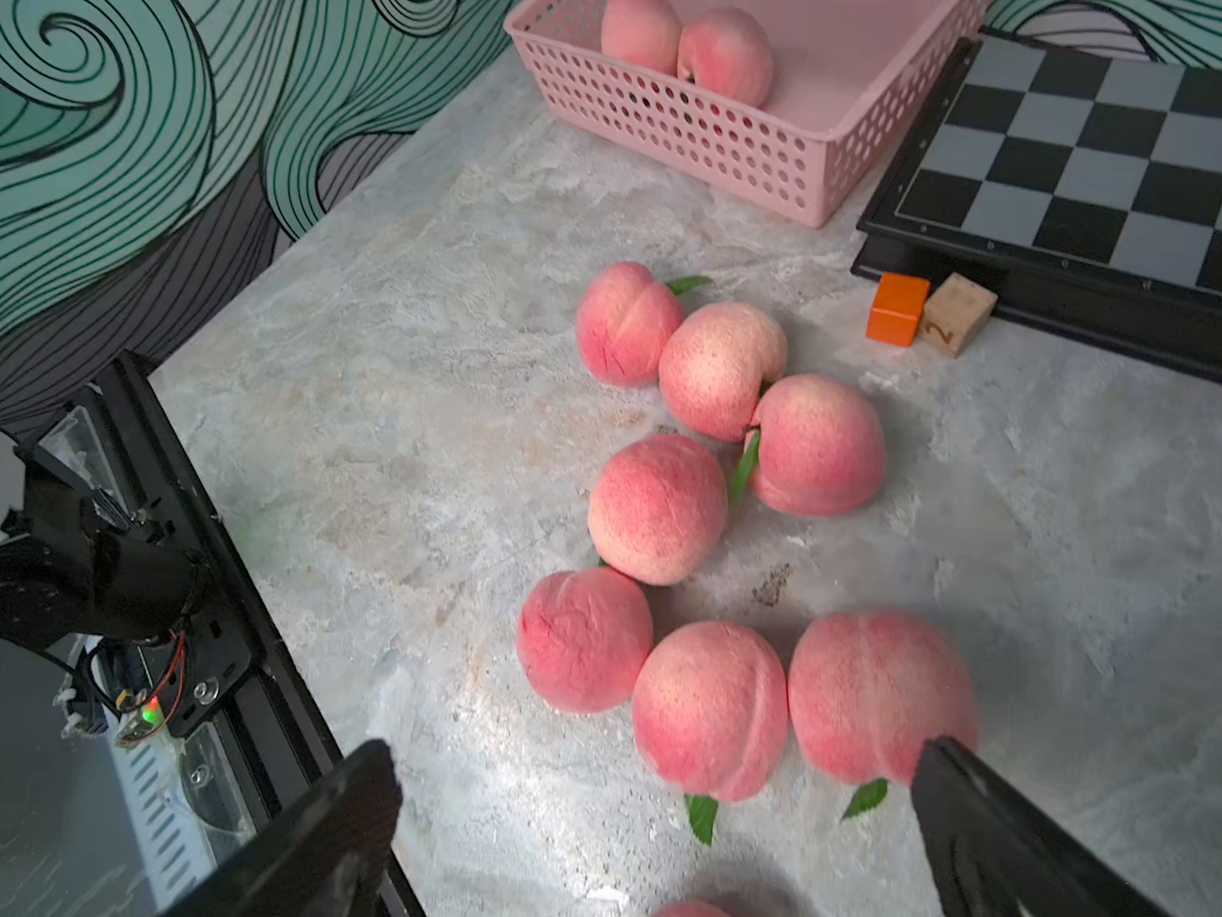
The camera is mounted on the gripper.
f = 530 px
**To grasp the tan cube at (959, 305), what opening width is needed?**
Roughly 3.2 centimetres

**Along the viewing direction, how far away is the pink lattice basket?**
Roughly 45.3 centimetres

